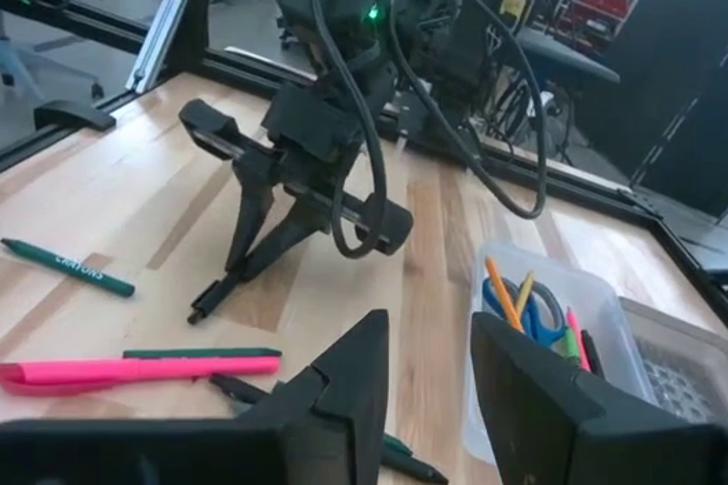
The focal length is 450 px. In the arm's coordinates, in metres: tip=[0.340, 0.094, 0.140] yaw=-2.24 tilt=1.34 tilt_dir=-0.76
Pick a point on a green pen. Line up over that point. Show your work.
Green pen: at (24, 250)
Where the gripper would land: below the picture
Gap right in the picture ≈ -0.199 m
Gap up in the picture ≈ 0.150 m
Picture right, in the arm's axes = (cos(yaw), sin(yaw)) = (cos(-2.24), sin(-2.24)) = (-0.620, -0.784)
Picture up, in the arm's axes = (-sin(yaw), cos(yaw)) = (0.784, -0.620)
Move = gap right × picture right + gap up × picture up = -0.199 × (-0.620, -0.784) + 0.150 × (0.784, -0.620) = (0.241, 0.063) m
New position = tip + move = (0.340, 0.094) + (0.241, 0.063) = (0.581, 0.157) m
Distance to move = √(0.241² + 0.063²) = 0.249 m
Lined up before moving (within 0.02 m)? 0.249 ≥ 0.02, so no
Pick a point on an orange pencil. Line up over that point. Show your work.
Orange pencil: at (495, 277)
Where the gripper would land: below the picture
Gap right in the picture ≈ 0.128 m
Gap up in the picture ≈ 0.221 m
Picture right, in the arm's axes = (cos(yaw), sin(yaw)) = (cos(-2.24), sin(-2.24)) = (-0.620, -0.784)
Picture up, in the arm's axes = (-sin(yaw), cos(yaw)) = (0.784, -0.620)
Move = gap right × picture right + gap up × picture up = 0.128 × (-0.620, -0.784) + 0.221 × (0.784, -0.620) = (0.094, -0.237) m
New position = tip + move = (0.340, 0.094) + (0.094, -0.237) = (0.434, -0.143) m
Distance to move = √(0.094² + (-0.237)²) = 0.255 m
Lined up before moving (within 0.02 m)? 0.255 ≥ 0.02, so no
